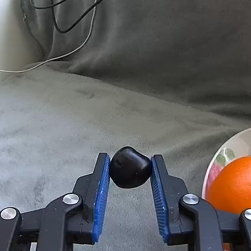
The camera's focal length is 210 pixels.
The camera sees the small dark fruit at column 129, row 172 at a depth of 11 cm.
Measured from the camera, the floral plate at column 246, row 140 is 20 cm away.
